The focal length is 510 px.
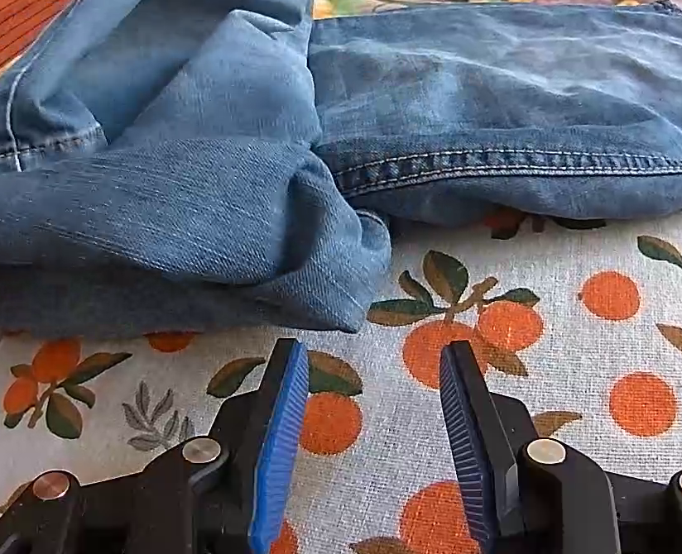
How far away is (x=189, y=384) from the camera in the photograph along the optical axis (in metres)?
0.16

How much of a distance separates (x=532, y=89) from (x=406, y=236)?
0.09 m

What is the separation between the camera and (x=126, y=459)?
14.1 centimetres

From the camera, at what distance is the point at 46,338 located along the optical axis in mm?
185

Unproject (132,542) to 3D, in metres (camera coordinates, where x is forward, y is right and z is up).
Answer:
(0.062, -0.030, -0.038)

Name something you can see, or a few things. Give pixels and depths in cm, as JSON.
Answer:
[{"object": "jeans", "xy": [543, 93], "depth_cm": 19.7}]

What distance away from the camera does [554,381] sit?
131 mm

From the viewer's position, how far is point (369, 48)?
10.25 inches

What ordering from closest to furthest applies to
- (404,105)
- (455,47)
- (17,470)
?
(17,470), (404,105), (455,47)

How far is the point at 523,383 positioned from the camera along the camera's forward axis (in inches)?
5.24

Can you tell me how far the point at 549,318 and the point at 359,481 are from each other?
73 millimetres

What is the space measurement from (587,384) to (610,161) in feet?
0.24

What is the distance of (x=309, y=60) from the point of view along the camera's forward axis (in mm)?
260

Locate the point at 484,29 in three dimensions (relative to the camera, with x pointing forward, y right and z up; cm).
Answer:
(28.3, 8.8, 15.2)

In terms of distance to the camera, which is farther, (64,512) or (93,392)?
(93,392)

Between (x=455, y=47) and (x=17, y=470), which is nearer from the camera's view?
(x=17, y=470)

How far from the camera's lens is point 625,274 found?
14.9 centimetres

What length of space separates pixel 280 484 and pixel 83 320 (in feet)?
0.39
